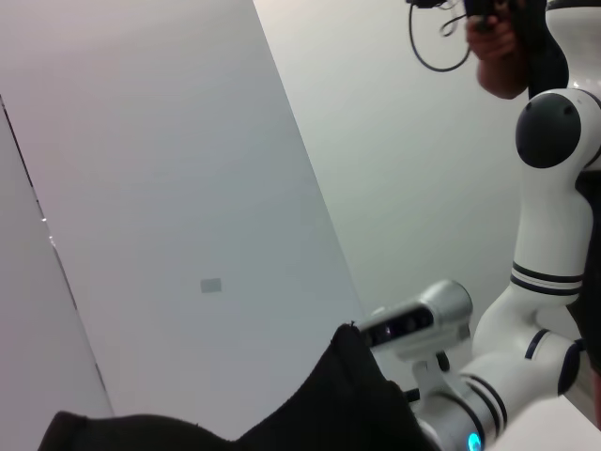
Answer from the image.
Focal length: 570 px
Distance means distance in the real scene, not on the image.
If I drew a straight line from the point at (202, 57) to the point at (581, 423), how long would it be? Tell me briefly.

Straight line: 73.8 cm.

If I drew a straight line from the point at (93, 108) to the point at (208, 163), how long would it be? Tell me briefly.

Straight line: 18.6 cm.

If I drew a straight line from the point at (331, 97) to the point at (117, 334), how long would it be? Tell me briefly.

Straight line: 79.8 cm.

what is distance of the point at (93, 108) to the camera
Tell me briefly.

Depth: 85.1 cm.

i need the depth for the point at (202, 57)
Answer in a sentence.

The point at (202, 57) sits about 86.4 cm away.

Distance from camera to the point at (117, 334): does it exceed 200 cm?

no

Depth estimate for the point at (581, 423), please. Answer in a sentence.

It's 76.4 cm away.

